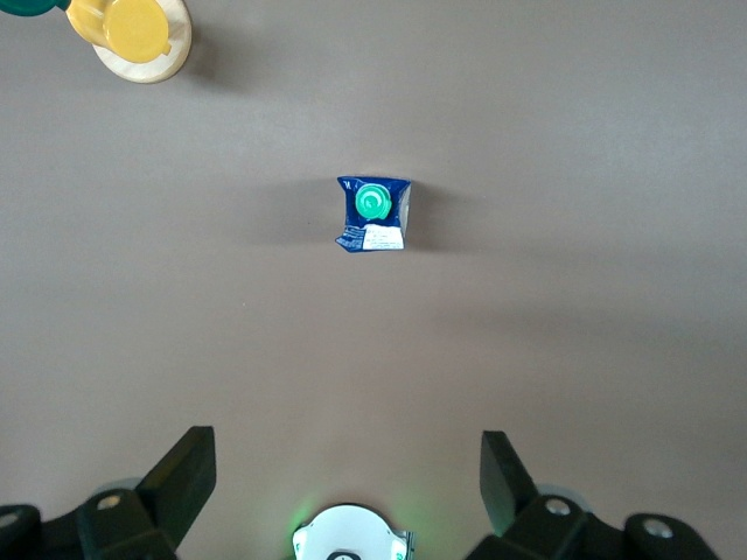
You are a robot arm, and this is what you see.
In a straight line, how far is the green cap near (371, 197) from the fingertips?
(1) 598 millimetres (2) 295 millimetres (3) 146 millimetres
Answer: (2)
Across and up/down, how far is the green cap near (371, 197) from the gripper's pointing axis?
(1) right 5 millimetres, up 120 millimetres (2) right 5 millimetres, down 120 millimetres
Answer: (1)
